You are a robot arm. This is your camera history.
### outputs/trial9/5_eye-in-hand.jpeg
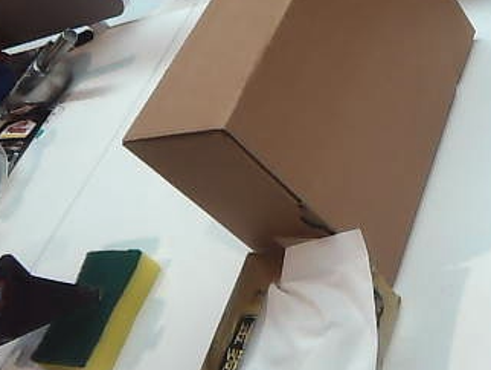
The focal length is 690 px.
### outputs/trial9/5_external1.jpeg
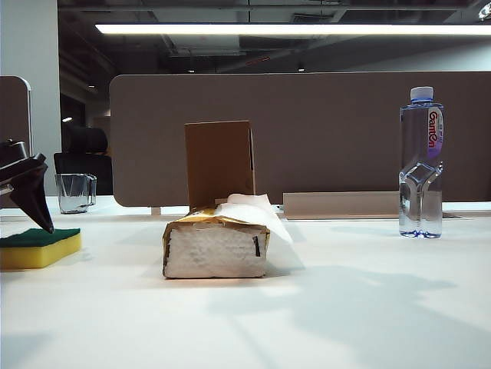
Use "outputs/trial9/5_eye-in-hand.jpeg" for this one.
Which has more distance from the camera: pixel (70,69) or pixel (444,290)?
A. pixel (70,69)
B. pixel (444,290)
A. pixel (70,69)

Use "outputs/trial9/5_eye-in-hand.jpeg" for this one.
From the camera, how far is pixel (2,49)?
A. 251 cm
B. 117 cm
B. 117 cm

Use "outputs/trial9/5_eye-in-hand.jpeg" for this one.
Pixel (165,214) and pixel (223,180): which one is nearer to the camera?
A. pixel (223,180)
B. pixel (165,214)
A. pixel (223,180)

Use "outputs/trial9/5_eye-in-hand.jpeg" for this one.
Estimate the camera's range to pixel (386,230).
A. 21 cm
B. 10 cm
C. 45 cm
C. 45 cm

